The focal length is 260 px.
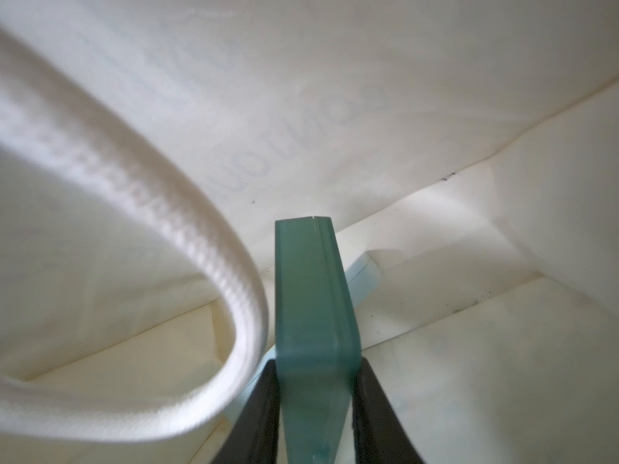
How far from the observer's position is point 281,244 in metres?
0.110

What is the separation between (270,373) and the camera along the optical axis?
85 mm

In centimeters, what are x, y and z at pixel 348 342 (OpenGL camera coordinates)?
(1.2, -3.2, -8.1)

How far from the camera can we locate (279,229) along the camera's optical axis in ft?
0.381

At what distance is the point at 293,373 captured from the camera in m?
0.079

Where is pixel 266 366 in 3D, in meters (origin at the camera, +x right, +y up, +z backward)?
(-0.015, -0.043, -0.090)

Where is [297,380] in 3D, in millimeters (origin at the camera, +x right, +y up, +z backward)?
(-3, -43, -81)

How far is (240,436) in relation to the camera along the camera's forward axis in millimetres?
64

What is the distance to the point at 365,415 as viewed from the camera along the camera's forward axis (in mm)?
68

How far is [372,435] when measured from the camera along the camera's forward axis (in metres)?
0.062

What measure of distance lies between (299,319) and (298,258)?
0.026 metres

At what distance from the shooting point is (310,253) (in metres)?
0.107

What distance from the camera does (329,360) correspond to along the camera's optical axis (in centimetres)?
7.9
